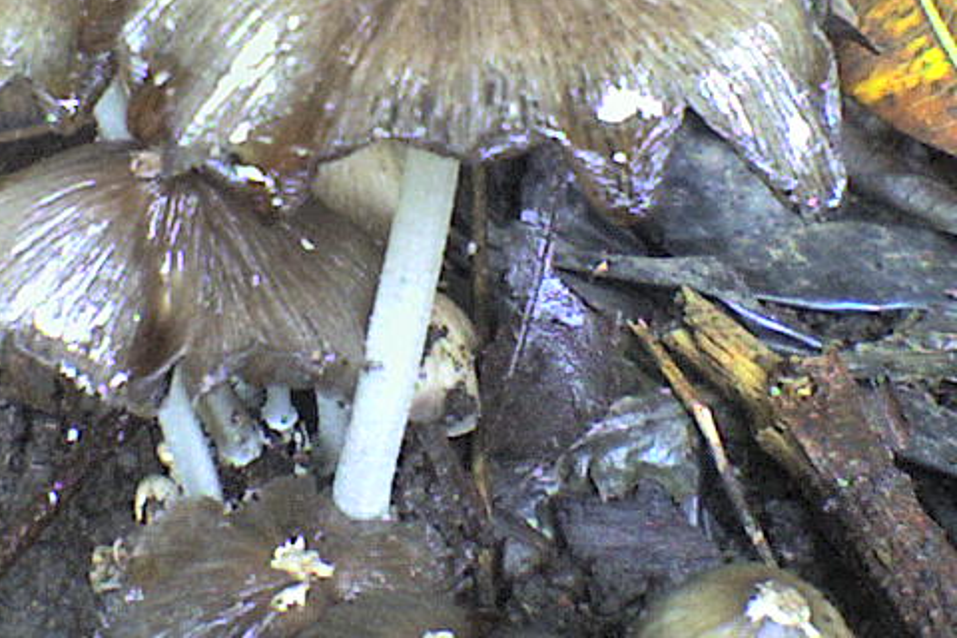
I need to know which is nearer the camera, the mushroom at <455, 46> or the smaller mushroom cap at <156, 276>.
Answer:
mushroom
